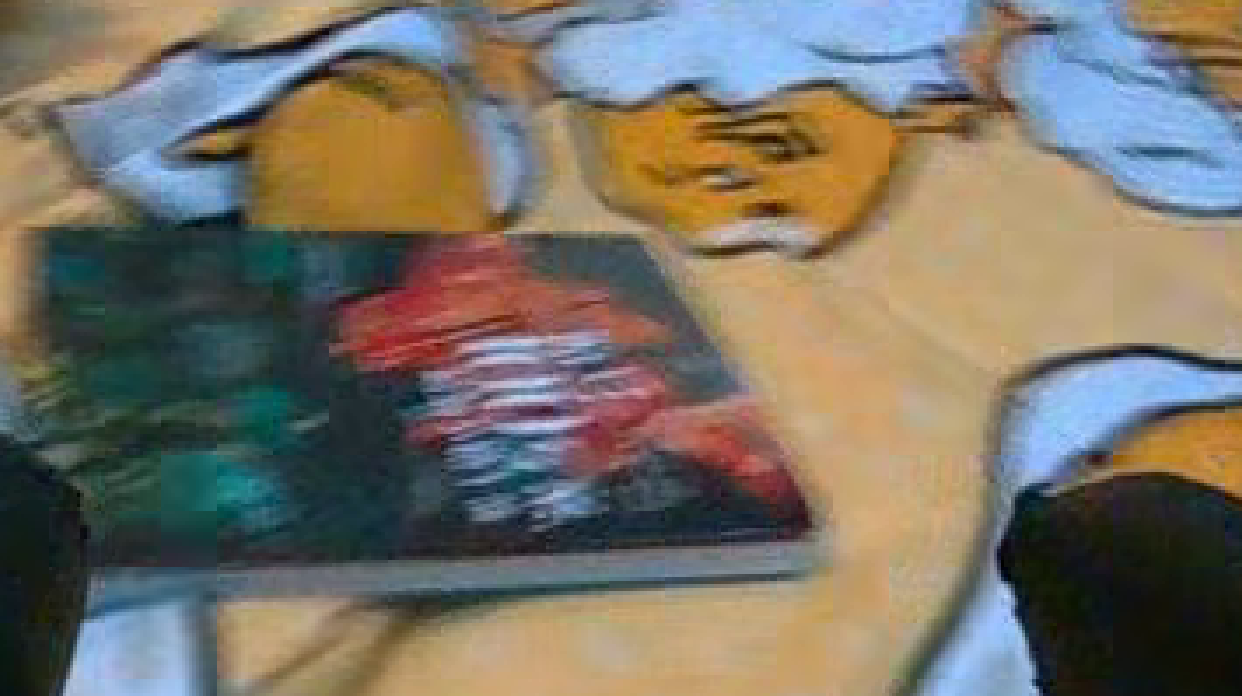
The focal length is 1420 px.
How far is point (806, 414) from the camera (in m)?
0.41
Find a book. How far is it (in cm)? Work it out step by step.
Location: (390, 400)
Edge pixels: (22, 394), (763, 424)
Apparent size = sqrt((763 - 22)**2 + (424 - 394)**2) = 742 px
Real size ~ 20.1 cm
Distance from the camera = focal length * real size / apparent size = 1420 * 20.1 / 742 = 38.5 cm
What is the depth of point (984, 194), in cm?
52.3
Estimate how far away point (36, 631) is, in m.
0.09
